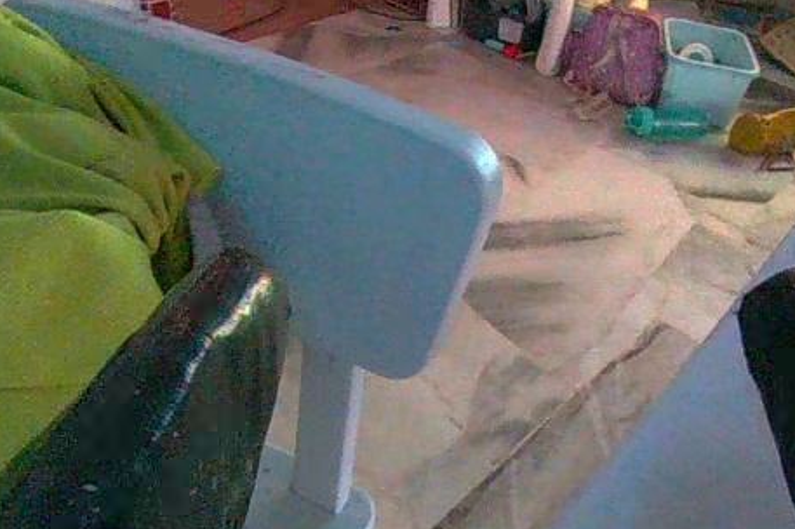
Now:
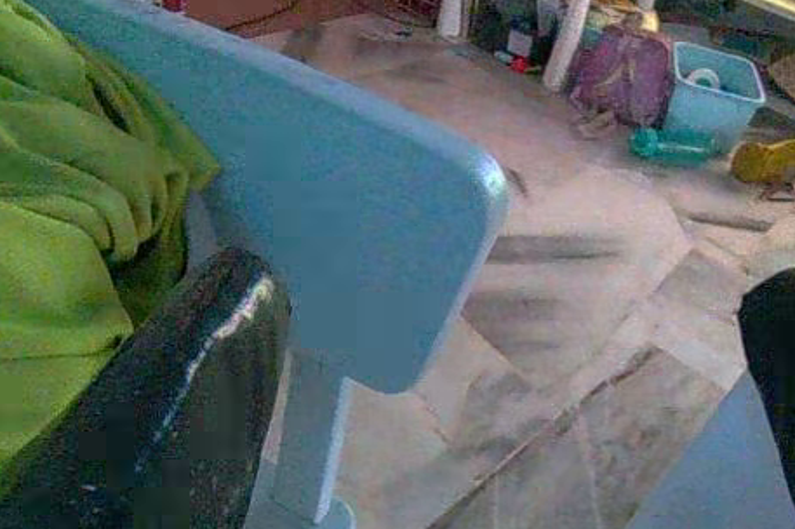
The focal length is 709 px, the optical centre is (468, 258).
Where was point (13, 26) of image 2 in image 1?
[14, 41]
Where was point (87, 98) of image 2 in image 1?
[90, 106]
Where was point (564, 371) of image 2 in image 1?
[573, 352]
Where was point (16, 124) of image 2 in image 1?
[18, 136]
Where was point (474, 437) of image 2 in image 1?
[488, 423]
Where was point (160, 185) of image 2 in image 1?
[169, 185]
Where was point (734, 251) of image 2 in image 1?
[737, 223]
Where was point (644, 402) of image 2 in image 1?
[656, 378]
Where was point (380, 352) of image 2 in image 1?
[387, 338]
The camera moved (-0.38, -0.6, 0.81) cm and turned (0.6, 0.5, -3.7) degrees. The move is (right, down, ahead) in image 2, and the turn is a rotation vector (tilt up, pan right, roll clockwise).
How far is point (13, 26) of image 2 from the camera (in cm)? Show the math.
In image 1: (14, 41)
Lens distortion: small
Without the rotation = (14, 41) rotated by (-0.6, -0.5, 3.7) degrees = (22, 19)
Parallax in x = 22 − 13 = 9 px, too small to triangulate
Depth by eye ≈ 35.5 cm
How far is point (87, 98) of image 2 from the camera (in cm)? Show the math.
In image 1: (90, 106)
Lens distortion: small
Without the rotation = (90, 106) rotated by (-0.6, -0.5, 3.7) degrees = (93, 89)
Parallax in y = 89 − 98 = -9 px, too small to triangulate
Depth by eye ≈ 38.0 cm
